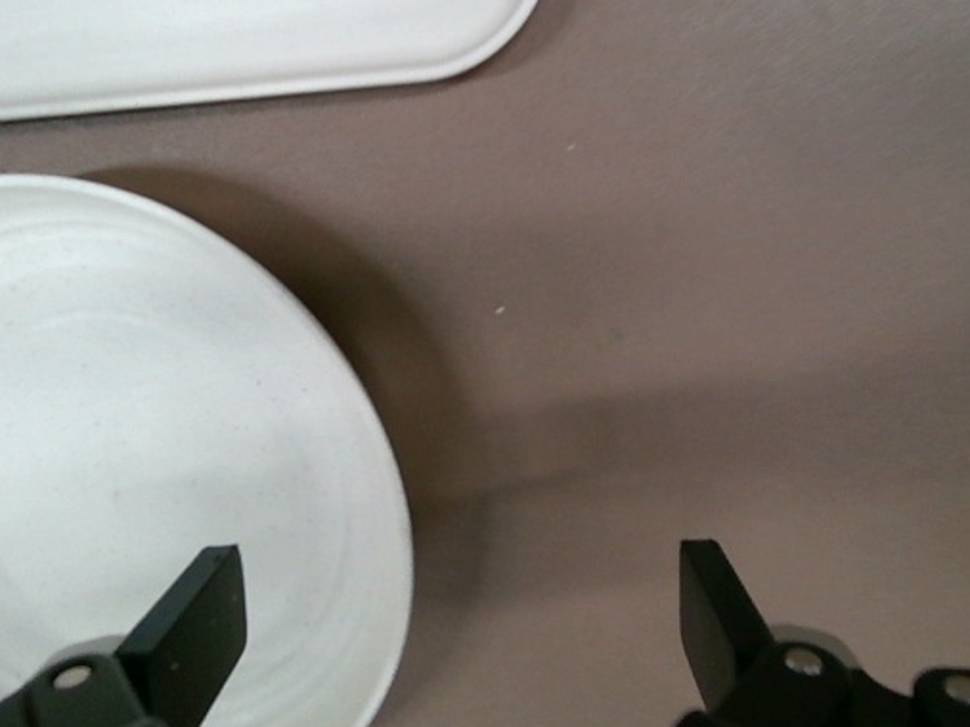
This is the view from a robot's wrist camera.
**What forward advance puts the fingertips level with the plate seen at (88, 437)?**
About 6.1 centimeters.

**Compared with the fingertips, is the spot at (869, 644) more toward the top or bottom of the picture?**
Bottom.

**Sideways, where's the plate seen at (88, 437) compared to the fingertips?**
Left by 11.7 centimeters.

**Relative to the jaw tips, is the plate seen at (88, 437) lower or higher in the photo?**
Higher.

